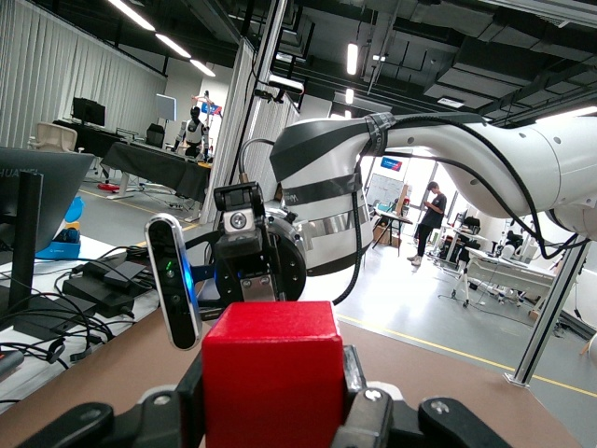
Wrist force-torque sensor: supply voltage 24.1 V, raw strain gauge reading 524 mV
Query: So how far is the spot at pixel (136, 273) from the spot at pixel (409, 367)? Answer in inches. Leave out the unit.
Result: 35.7
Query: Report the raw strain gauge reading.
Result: The raw strain gauge reading is 524 mV.
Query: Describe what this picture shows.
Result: A gripper holds a red block over a brown surface, with a white robot arm, cable-covered desk and a standing person in a large workspace behind it.
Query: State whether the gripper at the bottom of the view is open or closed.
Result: Closed around an object
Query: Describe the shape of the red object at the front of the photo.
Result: It is a box-like block with flat faces and slightly rounded edges.
